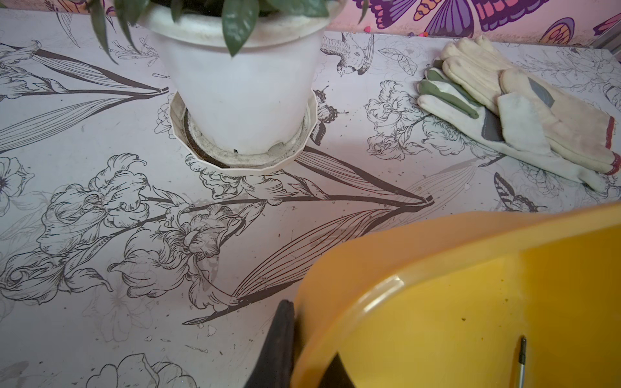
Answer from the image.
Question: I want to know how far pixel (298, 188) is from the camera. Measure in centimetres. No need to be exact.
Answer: 24 cm

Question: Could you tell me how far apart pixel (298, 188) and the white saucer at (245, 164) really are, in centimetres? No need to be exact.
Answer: 6 cm

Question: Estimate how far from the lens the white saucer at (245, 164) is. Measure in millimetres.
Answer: 235 mm

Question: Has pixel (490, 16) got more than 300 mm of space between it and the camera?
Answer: Yes

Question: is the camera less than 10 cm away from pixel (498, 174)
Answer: No

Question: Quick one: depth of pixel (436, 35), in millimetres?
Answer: 406 mm

